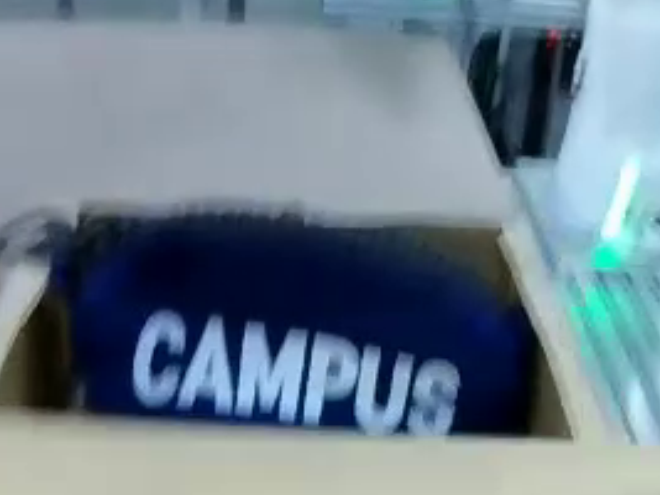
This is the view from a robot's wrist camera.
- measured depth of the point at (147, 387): 40.4 centimetres
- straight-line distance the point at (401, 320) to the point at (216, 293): 8.4 centimetres
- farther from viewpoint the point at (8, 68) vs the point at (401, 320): the point at (8, 68)
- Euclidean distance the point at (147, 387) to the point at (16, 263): 8.3 centimetres
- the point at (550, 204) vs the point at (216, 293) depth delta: 54.9 centimetres
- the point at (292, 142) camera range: 73.6 centimetres
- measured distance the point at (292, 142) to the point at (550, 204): 34.5 centimetres
